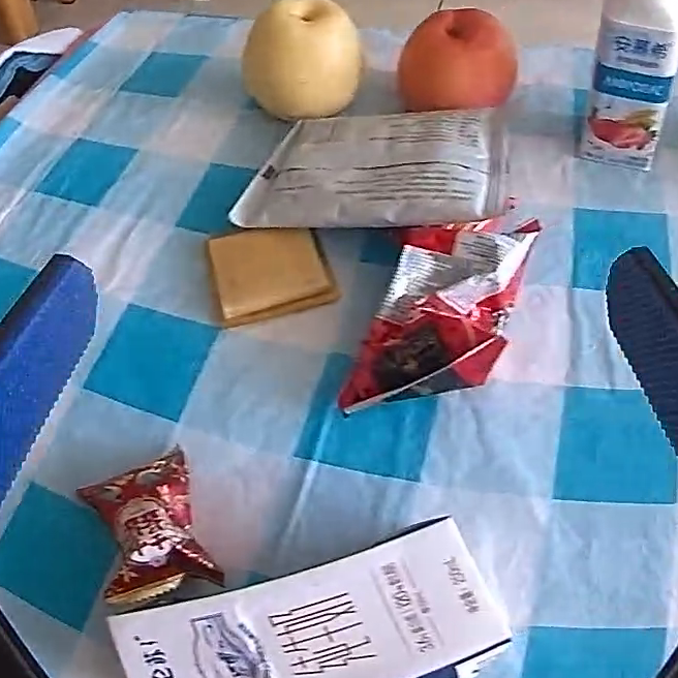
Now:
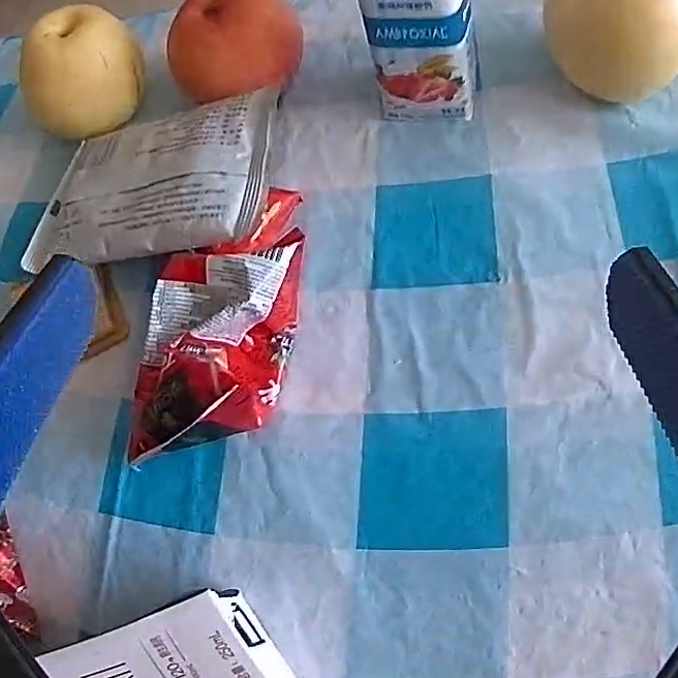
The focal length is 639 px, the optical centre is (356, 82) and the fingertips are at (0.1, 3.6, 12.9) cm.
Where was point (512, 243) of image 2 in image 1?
out of view
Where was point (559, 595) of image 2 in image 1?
out of view
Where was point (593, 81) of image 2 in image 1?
out of view
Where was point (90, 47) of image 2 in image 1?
[332, 36]
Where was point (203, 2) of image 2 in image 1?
[446, 23]
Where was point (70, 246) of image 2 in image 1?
[296, 207]
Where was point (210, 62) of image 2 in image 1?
[446, 75]
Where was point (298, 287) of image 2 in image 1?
[523, 273]
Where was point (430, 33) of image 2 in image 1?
[649, 89]
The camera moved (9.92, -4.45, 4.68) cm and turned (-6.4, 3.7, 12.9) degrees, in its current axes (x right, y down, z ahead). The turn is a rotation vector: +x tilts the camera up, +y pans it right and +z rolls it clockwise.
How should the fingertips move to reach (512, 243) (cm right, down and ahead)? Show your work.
Match in image 1: out of view, so can't triangulate
Depth ~ 26.7 cm
Right of the camera ~ 6.8 cm
Down from the camera ~ 7.0 cm
Offset = (right, down, depth) - fingertips = (6.8, 7.0, 26.7) - (0.1, 3.6, 12.9) = (6.7, 3.4, 13.8) cm
Between the fingers? no
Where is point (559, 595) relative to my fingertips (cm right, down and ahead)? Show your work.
Match in image 1: out of view, so can't triangulate
Depth ~ 15.7 cm
Right of the camera ~ 6.9 cm
Down from the camera ~ 17.6 cm
Offset = (right, down, depth) - fingertips = (6.9, 17.6, 15.7) - (0.1, 3.6, 12.9) = (6.8, 14.0, 2.8) cm
Between the fingers? no
